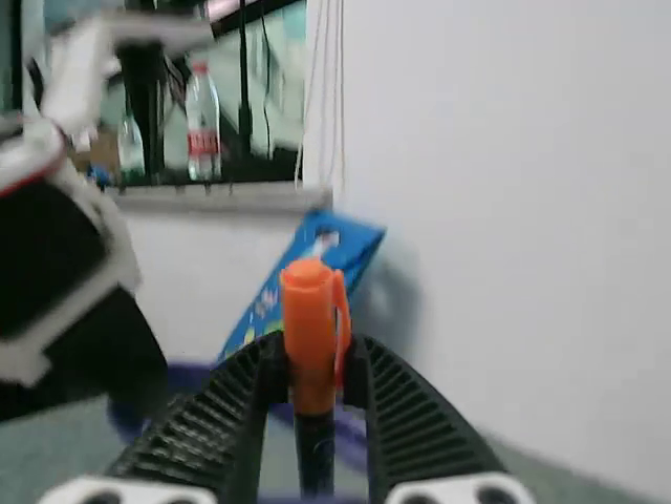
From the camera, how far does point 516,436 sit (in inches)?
18.84

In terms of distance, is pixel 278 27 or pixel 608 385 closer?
pixel 608 385

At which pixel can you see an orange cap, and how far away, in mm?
(308, 305), 111 mm

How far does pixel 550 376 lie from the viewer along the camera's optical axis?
0.449 meters

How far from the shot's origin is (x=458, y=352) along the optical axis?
0.518 m

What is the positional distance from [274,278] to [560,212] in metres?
0.373

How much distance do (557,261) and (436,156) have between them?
17.8 cm

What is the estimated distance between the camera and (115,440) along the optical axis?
483 millimetres

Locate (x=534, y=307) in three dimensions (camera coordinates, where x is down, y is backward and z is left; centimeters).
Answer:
(5.2, -45.7, -18.1)

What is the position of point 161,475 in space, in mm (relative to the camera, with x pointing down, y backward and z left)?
(35, -74, 29)

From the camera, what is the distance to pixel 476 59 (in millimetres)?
501

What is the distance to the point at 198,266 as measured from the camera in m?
0.964

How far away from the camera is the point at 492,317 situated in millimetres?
488

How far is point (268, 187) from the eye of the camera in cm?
78.5

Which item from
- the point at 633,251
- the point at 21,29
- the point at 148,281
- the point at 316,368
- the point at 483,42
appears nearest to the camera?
the point at 316,368

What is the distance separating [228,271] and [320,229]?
31.6 centimetres

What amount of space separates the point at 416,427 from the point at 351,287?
1.398 ft

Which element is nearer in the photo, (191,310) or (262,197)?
(262,197)
